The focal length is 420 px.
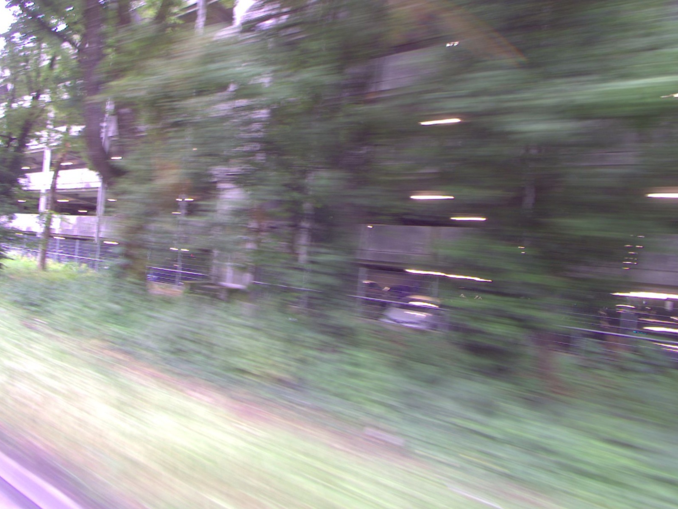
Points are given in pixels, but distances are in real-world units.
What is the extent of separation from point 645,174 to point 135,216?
20.0 feet

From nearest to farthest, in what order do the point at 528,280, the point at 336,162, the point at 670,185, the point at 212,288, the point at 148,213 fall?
the point at 528,280, the point at 670,185, the point at 336,162, the point at 148,213, the point at 212,288

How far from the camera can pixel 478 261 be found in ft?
15.0

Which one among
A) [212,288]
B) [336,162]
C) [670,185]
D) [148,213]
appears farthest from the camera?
[212,288]

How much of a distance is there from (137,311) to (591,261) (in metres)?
6.09

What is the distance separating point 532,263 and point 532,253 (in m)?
0.13

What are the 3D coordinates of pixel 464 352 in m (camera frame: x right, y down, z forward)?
(1.45, 1.09, 4.92)

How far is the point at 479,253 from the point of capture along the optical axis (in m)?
4.35

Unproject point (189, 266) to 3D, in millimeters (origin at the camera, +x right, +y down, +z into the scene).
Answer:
(-2494, 189, 6841)

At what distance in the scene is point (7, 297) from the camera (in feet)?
24.2

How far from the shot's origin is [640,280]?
156 inches

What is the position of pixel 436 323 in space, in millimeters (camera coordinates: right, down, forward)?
(3428, 2370, 14947)

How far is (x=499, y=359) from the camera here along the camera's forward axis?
456 cm

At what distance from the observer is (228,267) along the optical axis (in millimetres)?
5092

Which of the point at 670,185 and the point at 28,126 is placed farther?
the point at 28,126

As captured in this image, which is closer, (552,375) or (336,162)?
(336,162)

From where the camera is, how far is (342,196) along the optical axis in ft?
17.1

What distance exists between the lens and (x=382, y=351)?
978 centimetres

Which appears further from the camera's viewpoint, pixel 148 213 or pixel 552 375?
pixel 552 375

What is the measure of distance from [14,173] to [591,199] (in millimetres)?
17514

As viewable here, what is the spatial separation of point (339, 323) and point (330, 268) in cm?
69

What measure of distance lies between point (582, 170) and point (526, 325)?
5.07ft

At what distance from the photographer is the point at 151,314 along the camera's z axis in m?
5.93
